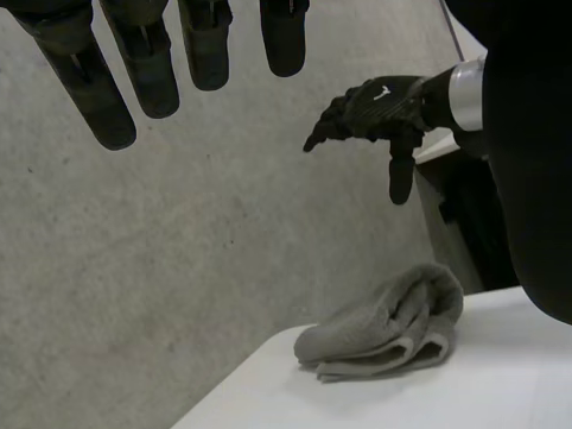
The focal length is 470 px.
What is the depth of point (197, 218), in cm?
88.7
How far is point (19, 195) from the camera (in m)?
0.650
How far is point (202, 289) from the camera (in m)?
0.857
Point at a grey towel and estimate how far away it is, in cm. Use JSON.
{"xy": [386, 327], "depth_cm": 56.8}
